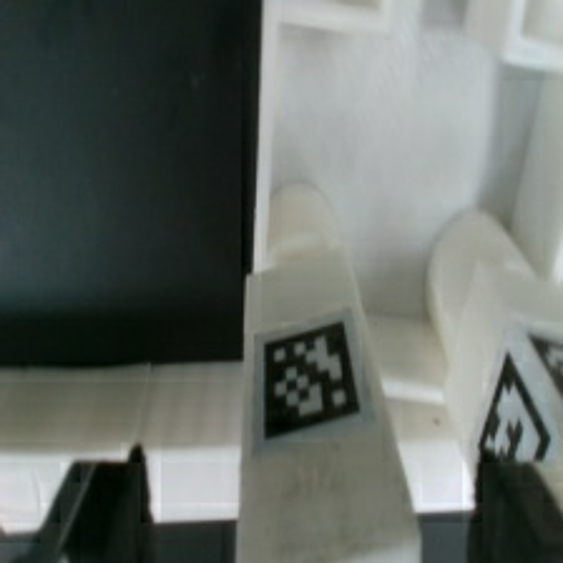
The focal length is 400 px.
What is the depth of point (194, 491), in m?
0.149
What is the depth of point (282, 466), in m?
0.078
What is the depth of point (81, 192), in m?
0.148
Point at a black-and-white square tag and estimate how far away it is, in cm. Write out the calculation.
Position in the image: (312, 375)
Opposite edges: (258, 388), (360, 362)
Span in the image = √((360 - 258)² + (388 - 362)²) = 105 px
Physical span ≈ 2.4 cm
Distance = focal length · physical span / span in the image = 400 · 2.4 / 105 = 9.1 cm
